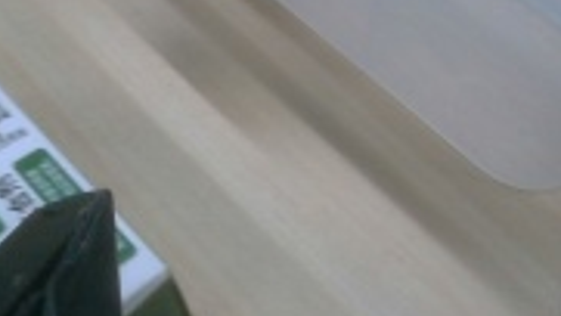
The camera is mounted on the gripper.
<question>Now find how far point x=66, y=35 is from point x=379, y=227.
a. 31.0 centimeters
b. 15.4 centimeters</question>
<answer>b</answer>
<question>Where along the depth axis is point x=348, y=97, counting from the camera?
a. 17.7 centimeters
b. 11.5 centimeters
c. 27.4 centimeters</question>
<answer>c</answer>
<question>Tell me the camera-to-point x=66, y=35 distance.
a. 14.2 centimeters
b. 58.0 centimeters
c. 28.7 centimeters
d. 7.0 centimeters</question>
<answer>c</answer>
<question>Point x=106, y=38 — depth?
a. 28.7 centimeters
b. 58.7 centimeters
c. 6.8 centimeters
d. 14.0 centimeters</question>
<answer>a</answer>
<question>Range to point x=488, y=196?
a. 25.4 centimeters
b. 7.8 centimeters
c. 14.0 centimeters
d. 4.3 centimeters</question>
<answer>a</answer>
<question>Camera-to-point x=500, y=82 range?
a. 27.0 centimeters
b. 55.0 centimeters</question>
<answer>a</answer>
